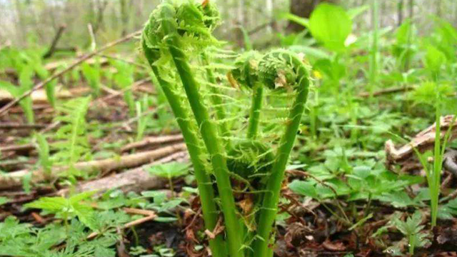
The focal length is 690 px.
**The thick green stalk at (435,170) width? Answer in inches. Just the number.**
0.3

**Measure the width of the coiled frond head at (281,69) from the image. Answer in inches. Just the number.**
1.6

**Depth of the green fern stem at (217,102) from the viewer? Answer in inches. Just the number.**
24.7

